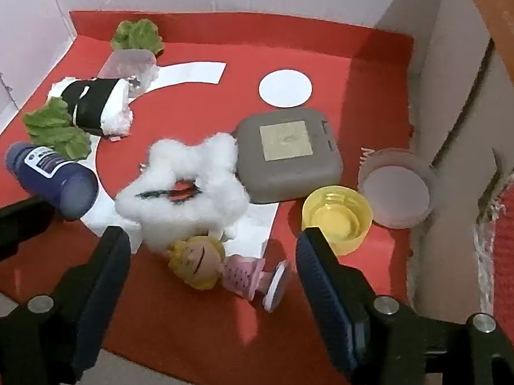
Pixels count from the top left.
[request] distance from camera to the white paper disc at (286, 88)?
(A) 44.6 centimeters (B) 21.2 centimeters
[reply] B
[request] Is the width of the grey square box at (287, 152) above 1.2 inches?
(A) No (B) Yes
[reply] B
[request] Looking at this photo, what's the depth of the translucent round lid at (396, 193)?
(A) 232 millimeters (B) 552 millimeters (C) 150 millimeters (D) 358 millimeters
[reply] C
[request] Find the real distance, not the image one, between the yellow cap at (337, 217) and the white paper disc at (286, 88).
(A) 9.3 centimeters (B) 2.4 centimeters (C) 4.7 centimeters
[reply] A
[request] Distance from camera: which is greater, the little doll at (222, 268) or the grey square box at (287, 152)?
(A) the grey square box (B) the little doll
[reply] A
